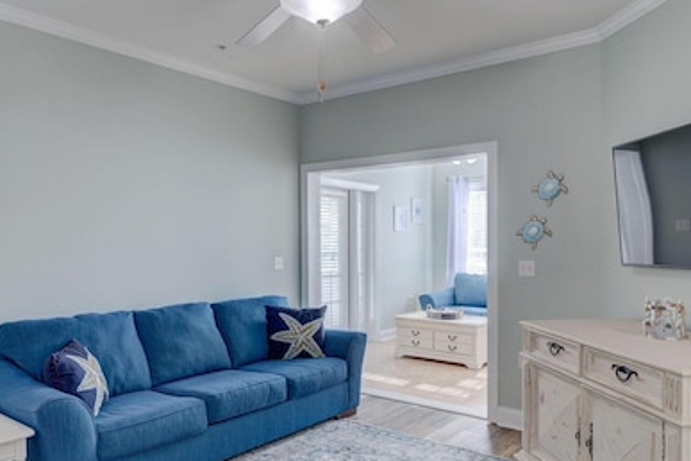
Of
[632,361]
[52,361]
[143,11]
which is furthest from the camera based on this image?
[143,11]

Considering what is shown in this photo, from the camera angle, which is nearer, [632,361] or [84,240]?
[632,361]

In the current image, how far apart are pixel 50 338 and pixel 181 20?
6.75ft

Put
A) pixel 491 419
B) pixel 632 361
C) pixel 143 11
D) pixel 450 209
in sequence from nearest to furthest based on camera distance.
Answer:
pixel 632 361 < pixel 143 11 < pixel 491 419 < pixel 450 209

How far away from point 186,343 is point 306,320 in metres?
0.93

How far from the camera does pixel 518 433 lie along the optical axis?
3828 mm

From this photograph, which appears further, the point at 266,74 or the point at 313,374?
the point at 266,74

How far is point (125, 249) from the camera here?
3896 mm

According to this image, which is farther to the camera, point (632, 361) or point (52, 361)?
point (52, 361)

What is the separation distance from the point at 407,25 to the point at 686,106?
1670 millimetres

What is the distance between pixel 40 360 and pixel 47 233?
0.85m

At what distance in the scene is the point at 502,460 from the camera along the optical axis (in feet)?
10.9

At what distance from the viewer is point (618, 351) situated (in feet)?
7.65

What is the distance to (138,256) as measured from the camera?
3.97m

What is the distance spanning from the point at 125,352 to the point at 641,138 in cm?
329

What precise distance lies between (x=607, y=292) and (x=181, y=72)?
3475 millimetres

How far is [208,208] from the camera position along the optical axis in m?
4.50

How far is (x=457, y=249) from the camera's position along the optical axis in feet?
26.3

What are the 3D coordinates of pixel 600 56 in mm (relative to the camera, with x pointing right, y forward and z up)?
(1687, 3672, 1142)

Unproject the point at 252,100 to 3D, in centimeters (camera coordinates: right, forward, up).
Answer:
(-81, 492, 113)

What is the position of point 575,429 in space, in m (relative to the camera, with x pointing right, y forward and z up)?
(1.15, 2.68, -0.99)

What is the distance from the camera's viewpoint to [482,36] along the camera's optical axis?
148 inches

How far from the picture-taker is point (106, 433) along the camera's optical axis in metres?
2.64
